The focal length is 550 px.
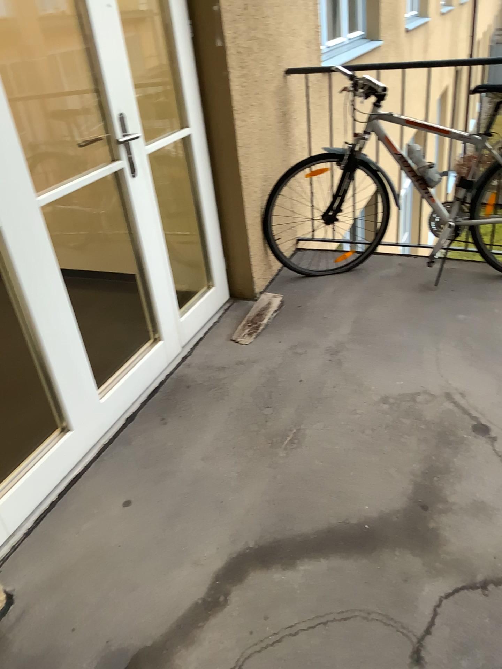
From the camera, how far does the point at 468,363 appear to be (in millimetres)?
2295

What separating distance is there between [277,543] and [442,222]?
1924 mm

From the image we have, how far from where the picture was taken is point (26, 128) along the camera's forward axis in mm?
3232

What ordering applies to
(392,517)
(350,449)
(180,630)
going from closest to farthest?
(180,630) → (392,517) → (350,449)

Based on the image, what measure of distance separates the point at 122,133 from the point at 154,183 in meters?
0.94

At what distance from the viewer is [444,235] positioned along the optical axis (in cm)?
287

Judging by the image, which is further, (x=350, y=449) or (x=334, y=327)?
(x=334, y=327)

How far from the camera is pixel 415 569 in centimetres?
151

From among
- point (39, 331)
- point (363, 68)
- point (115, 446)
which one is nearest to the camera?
point (39, 331)

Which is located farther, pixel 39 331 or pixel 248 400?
pixel 248 400

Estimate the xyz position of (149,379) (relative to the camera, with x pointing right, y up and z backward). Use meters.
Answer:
(-0.42, -0.22, -2.33)

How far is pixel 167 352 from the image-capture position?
2.46 metres

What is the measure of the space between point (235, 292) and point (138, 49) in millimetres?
1255

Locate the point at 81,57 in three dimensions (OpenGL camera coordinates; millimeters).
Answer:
(-861, 1377, -2832)

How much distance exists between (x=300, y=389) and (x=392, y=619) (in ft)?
3.30

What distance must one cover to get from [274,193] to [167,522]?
5.82ft

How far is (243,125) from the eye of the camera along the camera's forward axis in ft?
8.69

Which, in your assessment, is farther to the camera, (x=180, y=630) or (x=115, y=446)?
(x=115, y=446)

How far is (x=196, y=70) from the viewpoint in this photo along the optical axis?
2.51m

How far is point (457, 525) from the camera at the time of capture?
161cm

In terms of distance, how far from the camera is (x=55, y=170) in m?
3.28

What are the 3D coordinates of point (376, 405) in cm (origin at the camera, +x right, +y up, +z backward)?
(49, -30, -213)

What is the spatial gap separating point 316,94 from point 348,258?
940 mm
